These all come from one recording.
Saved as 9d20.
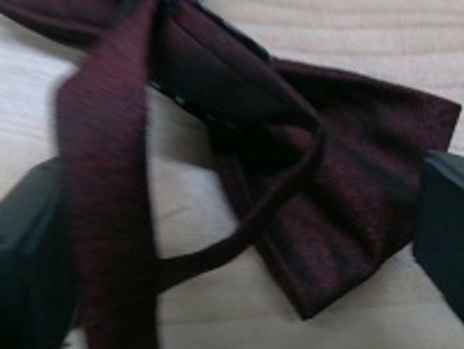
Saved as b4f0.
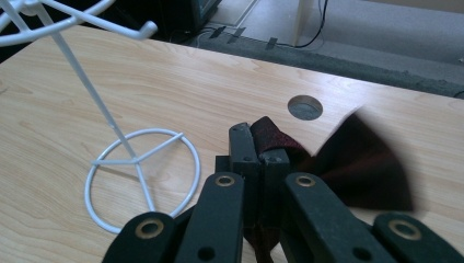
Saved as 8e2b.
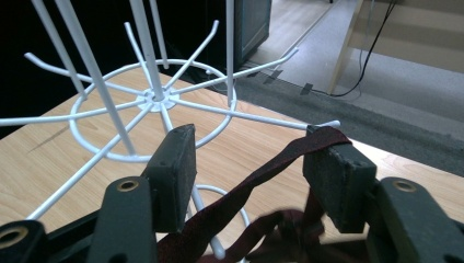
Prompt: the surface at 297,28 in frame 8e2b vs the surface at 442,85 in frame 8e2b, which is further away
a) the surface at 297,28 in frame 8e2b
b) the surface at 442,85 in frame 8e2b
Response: a) the surface at 297,28 in frame 8e2b

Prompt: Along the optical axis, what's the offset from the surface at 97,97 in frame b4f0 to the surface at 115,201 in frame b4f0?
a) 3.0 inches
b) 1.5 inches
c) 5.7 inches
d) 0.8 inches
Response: a) 3.0 inches

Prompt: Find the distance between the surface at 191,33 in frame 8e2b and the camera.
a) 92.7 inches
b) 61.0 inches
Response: b) 61.0 inches

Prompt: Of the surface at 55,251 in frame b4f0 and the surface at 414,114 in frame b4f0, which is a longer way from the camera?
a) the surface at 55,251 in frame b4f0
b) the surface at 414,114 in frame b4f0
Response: b) the surface at 414,114 in frame b4f0

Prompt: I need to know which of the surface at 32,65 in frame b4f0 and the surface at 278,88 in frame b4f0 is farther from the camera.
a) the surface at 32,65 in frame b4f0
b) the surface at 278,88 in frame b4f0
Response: a) the surface at 32,65 in frame b4f0

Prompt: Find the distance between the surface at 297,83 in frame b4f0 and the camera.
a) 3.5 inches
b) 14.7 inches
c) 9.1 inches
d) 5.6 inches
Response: b) 14.7 inches

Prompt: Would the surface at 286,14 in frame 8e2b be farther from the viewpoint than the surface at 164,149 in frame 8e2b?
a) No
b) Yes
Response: b) Yes

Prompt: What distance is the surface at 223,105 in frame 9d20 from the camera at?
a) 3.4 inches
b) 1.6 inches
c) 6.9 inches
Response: a) 3.4 inches

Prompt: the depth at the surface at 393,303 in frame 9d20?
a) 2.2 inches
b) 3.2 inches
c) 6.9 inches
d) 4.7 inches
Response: d) 4.7 inches

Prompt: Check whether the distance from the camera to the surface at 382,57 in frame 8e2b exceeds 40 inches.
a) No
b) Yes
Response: b) Yes

